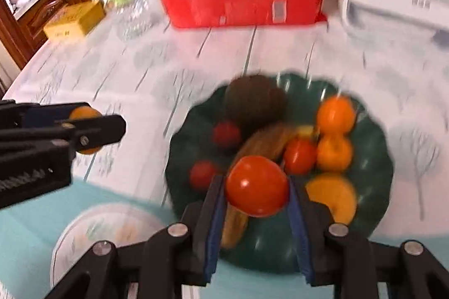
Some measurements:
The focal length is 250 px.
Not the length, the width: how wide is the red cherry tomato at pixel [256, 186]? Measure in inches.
About 1.1 inches.

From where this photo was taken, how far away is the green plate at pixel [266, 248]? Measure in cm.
About 21.3 centimetres.

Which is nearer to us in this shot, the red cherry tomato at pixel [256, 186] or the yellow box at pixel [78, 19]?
The red cherry tomato.

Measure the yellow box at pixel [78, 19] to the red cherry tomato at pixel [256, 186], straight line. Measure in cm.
About 62.1 centimetres.

